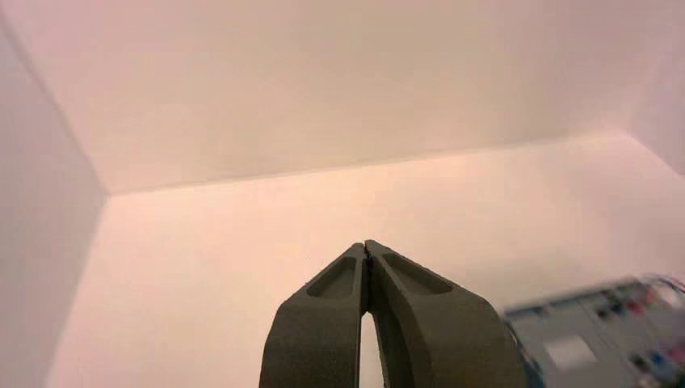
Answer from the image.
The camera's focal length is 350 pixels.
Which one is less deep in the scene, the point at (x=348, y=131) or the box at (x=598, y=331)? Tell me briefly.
The box at (x=598, y=331) sits closer.
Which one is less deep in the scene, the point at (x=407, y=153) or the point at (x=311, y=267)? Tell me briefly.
The point at (x=311, y=267) sits closer.
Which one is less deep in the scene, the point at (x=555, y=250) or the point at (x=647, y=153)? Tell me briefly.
The point at (x=555, y=250) sits closer.
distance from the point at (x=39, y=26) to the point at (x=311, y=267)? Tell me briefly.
Roughly 17.8 in.
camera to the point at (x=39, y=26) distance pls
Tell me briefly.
16.3 in or so.
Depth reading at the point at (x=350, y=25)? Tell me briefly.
It's about 19.0 in away.
